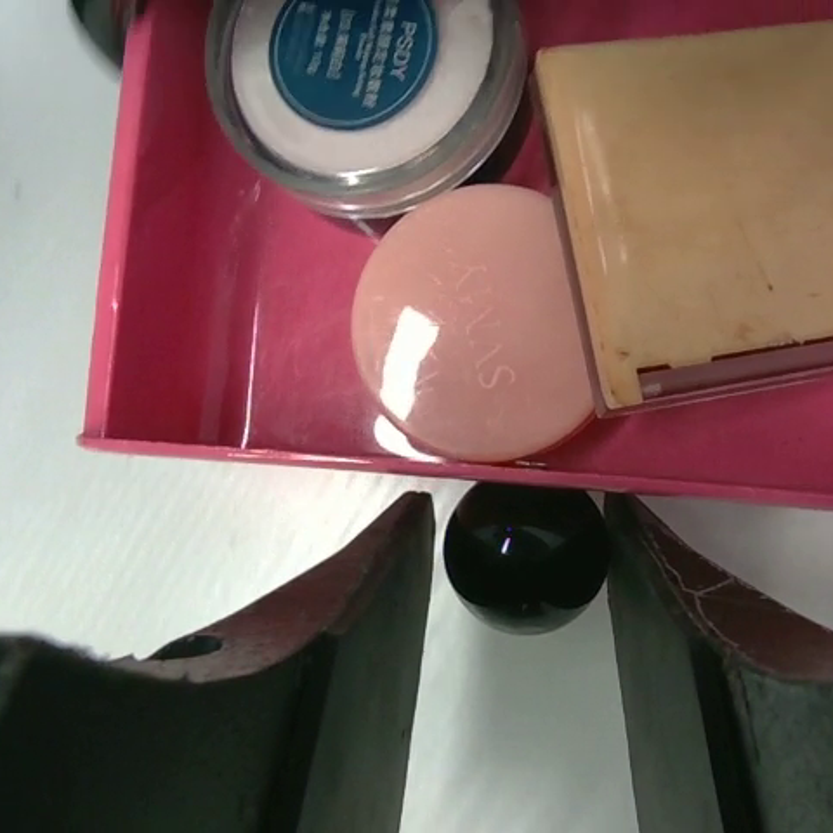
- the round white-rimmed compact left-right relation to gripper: left
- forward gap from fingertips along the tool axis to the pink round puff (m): 0.015
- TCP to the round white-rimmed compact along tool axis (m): 0.049
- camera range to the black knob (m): 0.122
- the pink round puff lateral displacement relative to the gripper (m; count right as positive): -0.006
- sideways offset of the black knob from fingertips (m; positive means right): +0.002
